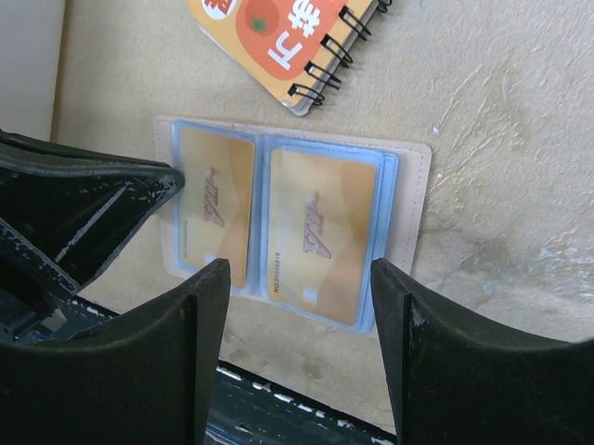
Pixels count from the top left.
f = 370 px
How big is the sideways gap from the hand to the orange-gold card at (215,162), and which way? No need to be exact. Use a full sentence. The left-right offset of the orange-gold card at (215,162) with respect to the end effector is 2 inches to the left.
How far apart are the fingertips and the spiral notebook at (291,44)? No need to be exact. Use a full sentence. Right now, the spiral notebook at (291,44) is 4 inches from the gripper tips.
What forward advance puts the fingertips level with the orange-gold card at (215,162)? No need to be exact. Use a full sentence. Along the gripper's pointing direction, the orange-gold card at (215,162) lies ahead of the fingertips by 3 inches.
